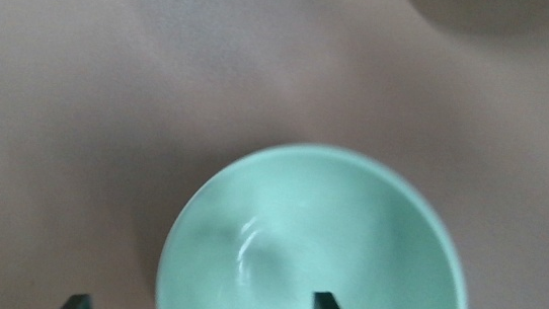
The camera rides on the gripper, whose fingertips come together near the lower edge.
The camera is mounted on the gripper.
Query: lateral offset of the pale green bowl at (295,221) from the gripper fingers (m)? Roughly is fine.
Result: My estimate is 0.05 m right.
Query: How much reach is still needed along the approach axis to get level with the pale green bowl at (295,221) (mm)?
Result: Approx. 67 mm.
